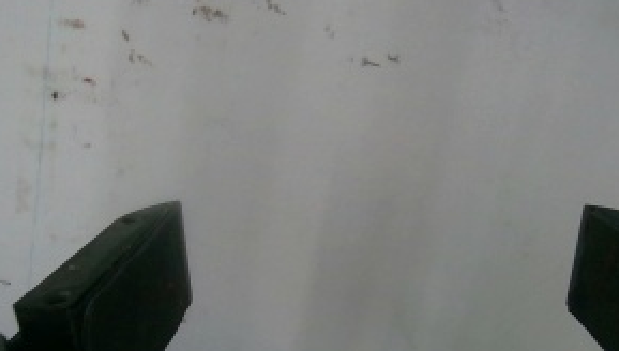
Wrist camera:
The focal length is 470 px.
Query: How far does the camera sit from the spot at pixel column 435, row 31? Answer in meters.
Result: About 0.187 meters from the camera.
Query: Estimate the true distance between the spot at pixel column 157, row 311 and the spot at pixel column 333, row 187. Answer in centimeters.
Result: Close to 12.6 centimeters.
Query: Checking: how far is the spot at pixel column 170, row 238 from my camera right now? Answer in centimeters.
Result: Estimated at 8.8 centimeters.
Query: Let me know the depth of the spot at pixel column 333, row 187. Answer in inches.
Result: 7.9 inches, roughly.
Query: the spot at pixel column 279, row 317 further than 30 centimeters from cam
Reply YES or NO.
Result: NO.
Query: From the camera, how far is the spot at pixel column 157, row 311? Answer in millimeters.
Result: The depth is 82 millimeters.
